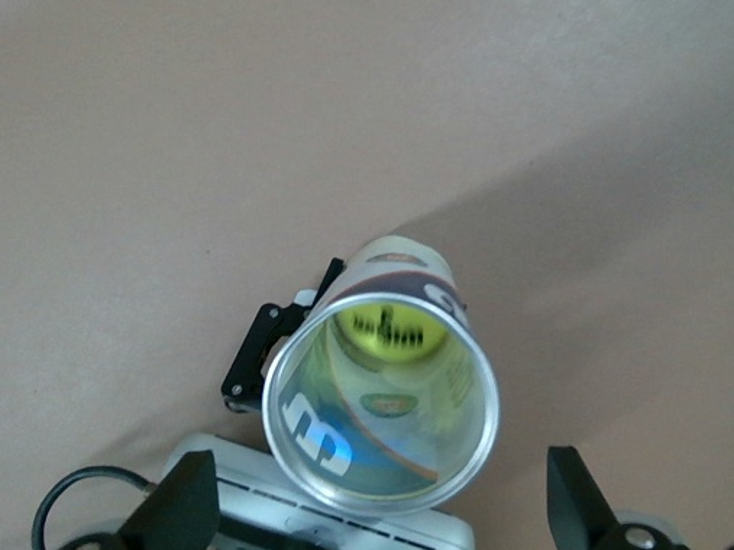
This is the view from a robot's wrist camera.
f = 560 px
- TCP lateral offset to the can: left by 0.5 centimeters
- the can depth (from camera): 24.5 centimeters
